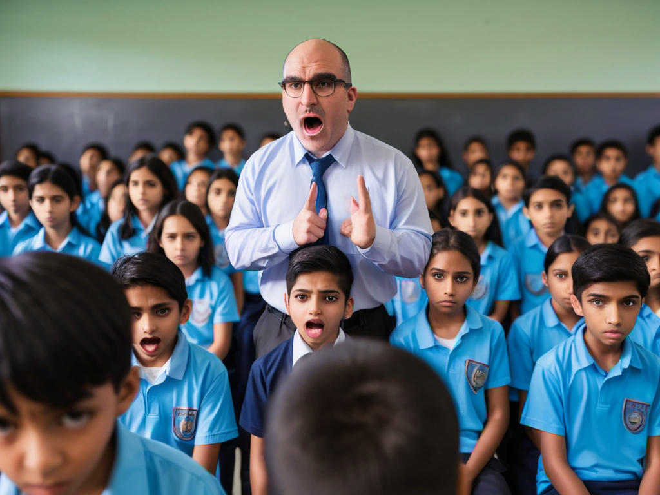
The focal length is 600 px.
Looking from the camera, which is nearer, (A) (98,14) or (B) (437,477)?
(B) (437,477)

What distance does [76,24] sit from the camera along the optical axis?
18.2 ft

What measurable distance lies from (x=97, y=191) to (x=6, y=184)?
49.4 inches

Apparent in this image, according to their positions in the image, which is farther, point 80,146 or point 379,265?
point 80,146

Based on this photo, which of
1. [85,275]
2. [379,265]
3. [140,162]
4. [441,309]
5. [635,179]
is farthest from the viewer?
[635,179]

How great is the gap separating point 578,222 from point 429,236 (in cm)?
219

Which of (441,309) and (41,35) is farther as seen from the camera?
(41,35)

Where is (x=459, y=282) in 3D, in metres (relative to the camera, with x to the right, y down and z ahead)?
(0.45, 0.12, 2.11)

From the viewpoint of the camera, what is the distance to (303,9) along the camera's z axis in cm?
564

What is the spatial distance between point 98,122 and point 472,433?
4916 millimetres

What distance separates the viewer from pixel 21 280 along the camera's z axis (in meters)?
0.65

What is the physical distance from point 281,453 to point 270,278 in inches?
54.9

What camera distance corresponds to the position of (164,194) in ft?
10.2

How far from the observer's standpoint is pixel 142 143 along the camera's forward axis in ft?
17.6

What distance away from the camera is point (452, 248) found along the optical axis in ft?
7.02

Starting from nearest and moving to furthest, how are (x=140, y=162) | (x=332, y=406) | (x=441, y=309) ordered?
(x=332, y=406) → (x=441, y=309) → (x=140, y=162)

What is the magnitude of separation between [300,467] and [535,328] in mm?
1842

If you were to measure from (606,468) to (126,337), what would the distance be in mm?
1480

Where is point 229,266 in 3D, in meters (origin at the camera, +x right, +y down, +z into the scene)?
(-0.51, 0.10, 3.07)

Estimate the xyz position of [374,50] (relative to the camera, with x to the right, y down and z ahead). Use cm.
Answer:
(42, -184, 564)

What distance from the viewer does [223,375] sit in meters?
1.72

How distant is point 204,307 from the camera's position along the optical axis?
2.49 metres

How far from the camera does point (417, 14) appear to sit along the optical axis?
18.5 ft
